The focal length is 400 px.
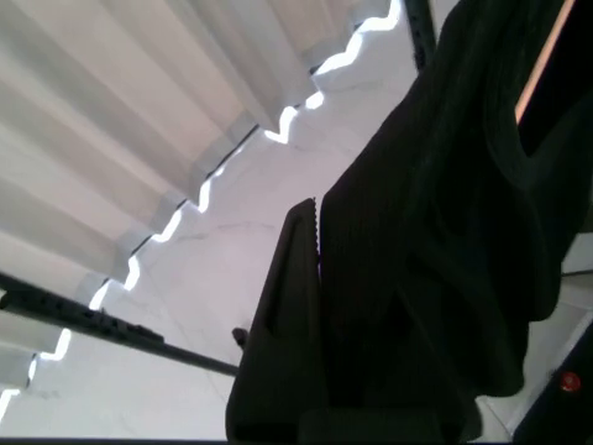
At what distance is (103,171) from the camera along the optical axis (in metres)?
1.104

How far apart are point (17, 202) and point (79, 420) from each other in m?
0.717

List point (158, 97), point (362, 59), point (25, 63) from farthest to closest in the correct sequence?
point (362, 59)
point (158, 97)
point (25, 63)

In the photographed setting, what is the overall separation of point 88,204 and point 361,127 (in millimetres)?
878

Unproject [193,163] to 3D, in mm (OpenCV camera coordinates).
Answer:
(-336, -193, 1307)

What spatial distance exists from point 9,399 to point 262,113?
126.4 centimetres

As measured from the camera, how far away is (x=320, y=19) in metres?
1.345

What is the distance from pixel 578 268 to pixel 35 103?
1.288 meters

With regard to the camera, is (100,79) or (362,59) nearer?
(100,79)

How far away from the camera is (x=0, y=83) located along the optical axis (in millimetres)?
838

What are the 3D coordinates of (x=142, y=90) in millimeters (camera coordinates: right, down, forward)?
(-405, -347, 1047)

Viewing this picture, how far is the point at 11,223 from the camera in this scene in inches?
39.96

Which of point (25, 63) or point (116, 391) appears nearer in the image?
point (25, 63)

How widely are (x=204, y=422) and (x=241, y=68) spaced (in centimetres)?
101.2

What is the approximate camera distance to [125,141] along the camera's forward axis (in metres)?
1.093

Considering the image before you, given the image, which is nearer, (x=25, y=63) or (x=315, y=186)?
(x=25, y=63)

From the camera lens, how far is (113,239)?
1263mm

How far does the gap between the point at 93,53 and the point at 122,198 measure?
42.5cm

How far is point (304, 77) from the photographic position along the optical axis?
4.485 ft

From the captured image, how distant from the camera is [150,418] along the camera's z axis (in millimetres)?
1160

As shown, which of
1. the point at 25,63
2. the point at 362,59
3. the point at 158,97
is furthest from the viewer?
the point at 362,59

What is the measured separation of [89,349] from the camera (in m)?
1.344

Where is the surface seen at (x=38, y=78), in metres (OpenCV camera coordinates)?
(-0.576, -0.323, 0.880)
